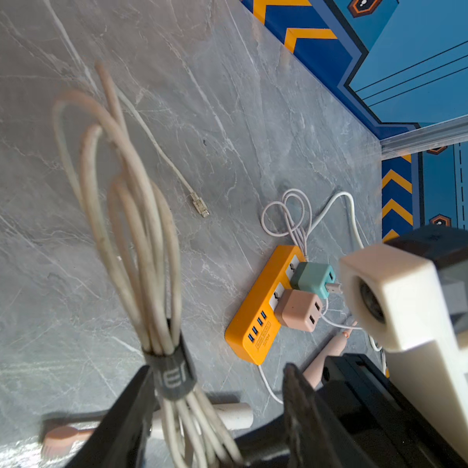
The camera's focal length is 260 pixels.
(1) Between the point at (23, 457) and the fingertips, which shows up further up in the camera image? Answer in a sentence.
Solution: In the camera image, the fingertips appear further up.
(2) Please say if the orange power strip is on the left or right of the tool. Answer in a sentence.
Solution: For the orange power strip, it's right.
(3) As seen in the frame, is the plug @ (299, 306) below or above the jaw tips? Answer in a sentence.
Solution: In the frame, the plug @ (299, 306) is above the jaw tips.
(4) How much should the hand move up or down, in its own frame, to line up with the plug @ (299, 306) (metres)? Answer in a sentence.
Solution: Move 0.134 m down.
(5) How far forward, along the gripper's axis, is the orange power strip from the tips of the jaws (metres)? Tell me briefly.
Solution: 0.167 m forward.
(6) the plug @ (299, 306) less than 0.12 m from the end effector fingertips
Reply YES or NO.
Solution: NO
